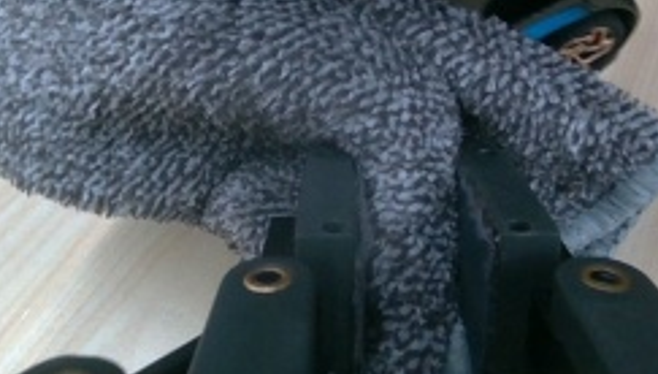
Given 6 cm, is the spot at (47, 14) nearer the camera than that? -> No
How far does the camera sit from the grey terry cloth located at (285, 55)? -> 8.9 cm
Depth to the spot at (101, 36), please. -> 9.5 cm
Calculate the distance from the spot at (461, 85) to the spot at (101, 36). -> 5.8 cm
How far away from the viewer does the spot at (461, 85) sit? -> 9.0 cm
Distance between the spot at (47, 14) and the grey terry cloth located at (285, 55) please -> 4.3 cm
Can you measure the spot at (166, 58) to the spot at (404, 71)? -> 3.7 cm
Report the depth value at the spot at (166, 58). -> 9.2 cm
